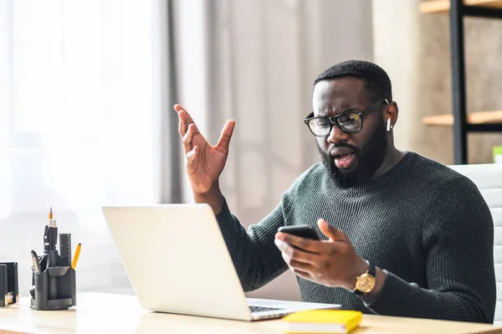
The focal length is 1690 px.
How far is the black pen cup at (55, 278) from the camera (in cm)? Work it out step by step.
Edges: (52, 250), (52, 310)
Real span parallel to the image plane ≈ 13.2 cm
Span in the image = 310 - 250 = 60 px
Depth = focal length * real span / span in the image = 1690 * 13.2 / 60 = 371.8 cm
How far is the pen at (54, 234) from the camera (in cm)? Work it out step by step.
Edges: (55, 219), (53, 250)
Real span parallel to the image plane ≈ 6.9 cm
Span in the image = sqrt((55 - 53)^2 + (250 - 219)^2) = 31 px
Depth = focal length * real span / span in the image = 1690 * 6.9 / 31 = 376.2 cm
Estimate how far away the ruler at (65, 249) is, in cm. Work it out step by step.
Edges: (65, 233), (66, 265)
Real span parallel to the image plane ≈ 7.2 cm
Span in the image = sqrt((66 - 65)^2 + (265 - 233)^2) = 32 px
Depth = focal length * real span / span in the image = 1690 * 7.2 / 32 = 380.2 cm
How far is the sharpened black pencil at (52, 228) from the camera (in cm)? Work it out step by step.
Edges: (51, 207), (52, 249)
Real span parallel to the image plane ≈ 9.5 cm
Span in the image = sqrt((52 - 51)^2 + (249 - 207)^2) = 42 px
Depth = focal length * real span / span in the image = 1690 * 9.5 / 42 = 382.3 cm
